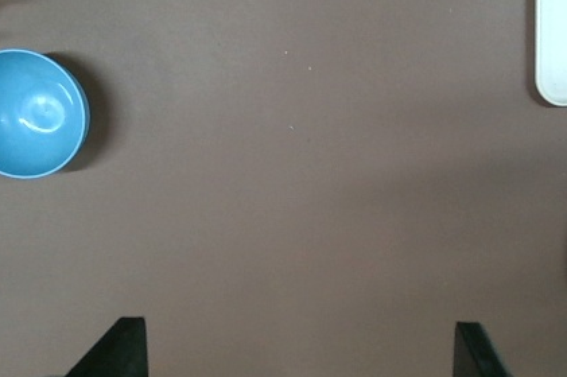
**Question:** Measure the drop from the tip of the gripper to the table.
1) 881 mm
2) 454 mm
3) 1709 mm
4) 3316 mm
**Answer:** 2

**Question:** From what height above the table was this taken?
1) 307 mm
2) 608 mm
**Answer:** 2

